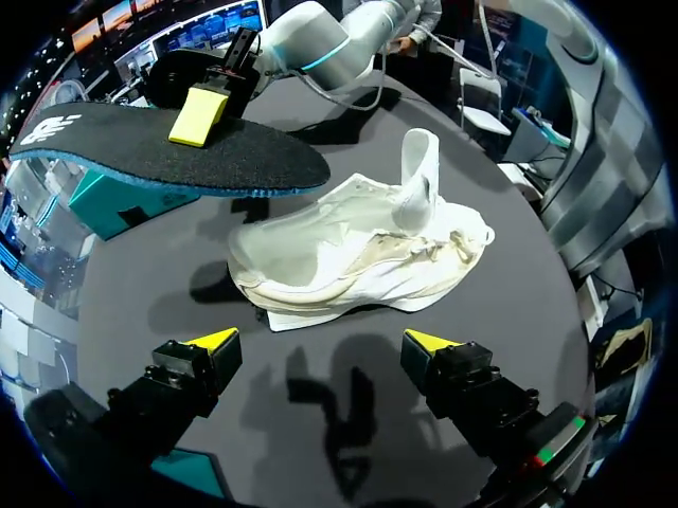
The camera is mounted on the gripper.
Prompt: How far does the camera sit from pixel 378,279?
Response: 6.9 in

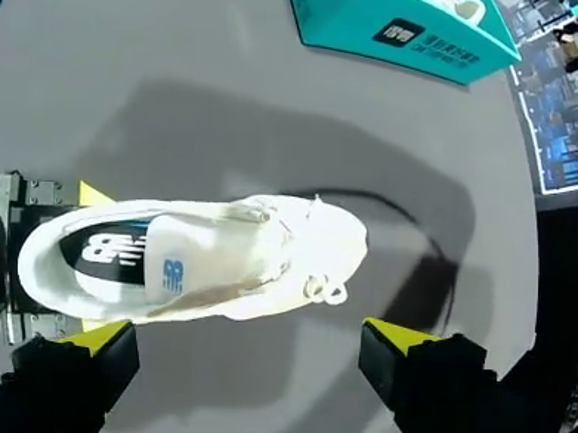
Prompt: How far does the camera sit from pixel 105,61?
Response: 10.0 in

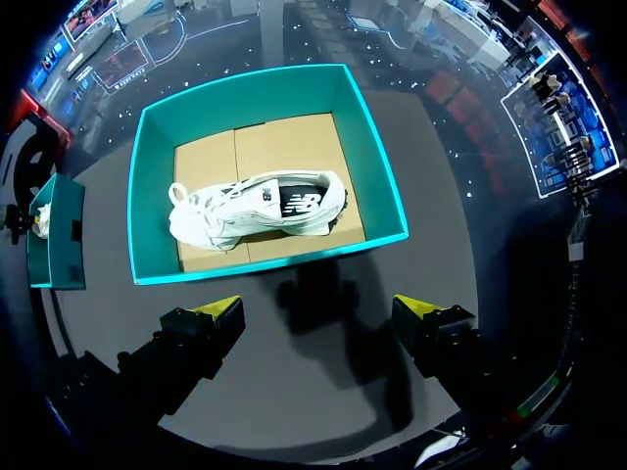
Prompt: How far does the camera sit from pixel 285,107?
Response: 14.0 in

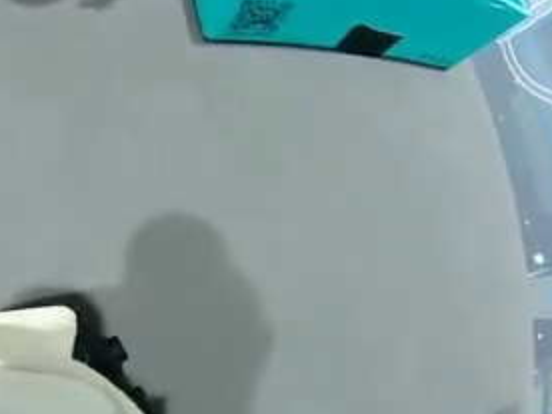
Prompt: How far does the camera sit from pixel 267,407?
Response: 11.3 in

